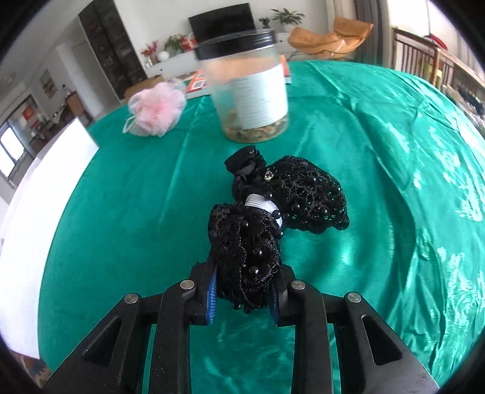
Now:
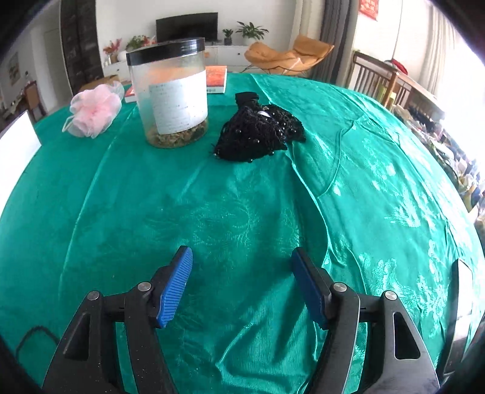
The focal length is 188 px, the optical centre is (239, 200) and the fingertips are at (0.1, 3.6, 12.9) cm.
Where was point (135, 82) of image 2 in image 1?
[210, 77]
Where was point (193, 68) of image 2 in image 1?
[271, 60]
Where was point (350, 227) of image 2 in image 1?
[431, 222]
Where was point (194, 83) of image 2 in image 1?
[273, 76]
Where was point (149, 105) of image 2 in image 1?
[229, 100]
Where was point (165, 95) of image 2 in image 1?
[248, 89]
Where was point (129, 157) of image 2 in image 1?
[209, 153]
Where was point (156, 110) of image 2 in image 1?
[238, 104]
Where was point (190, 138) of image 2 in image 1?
[274, 132]
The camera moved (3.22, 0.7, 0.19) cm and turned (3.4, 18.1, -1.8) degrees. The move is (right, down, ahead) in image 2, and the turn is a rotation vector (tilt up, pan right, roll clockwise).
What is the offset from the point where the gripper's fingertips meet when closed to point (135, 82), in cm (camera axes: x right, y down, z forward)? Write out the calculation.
In image 1: (210, 77)
Lens distortion: too large to triangulate
Depth ~ 13.7 cm
Right of the camera ~ -10.3 cm
Down from the camera ~ -11.7 cm
Offset = (right, down, depth) - fingertips = (-10.3, -11.7, 13.7) - (0.1, 3.6, 12.9) = (-10.4, -15.3, 0.8) cm
If I closed now, would that point be between the fingertips? no
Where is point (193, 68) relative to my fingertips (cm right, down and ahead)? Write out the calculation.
In image 1: (271, 60)
Lens distortion: too large to triangulate
Depth ~ 14.0 cm
Right of the camera ~ -4.3 cm
Down from the camera ~ -12.4 cm
Offset = (right, down, depth) - fingertips = (-4.3, -12.4, 14.0) - (0.1, 3.6, 12.9) = (-4.4, -16.0, 1.1) cm
If I closed now, would that point be between the fingertips? no
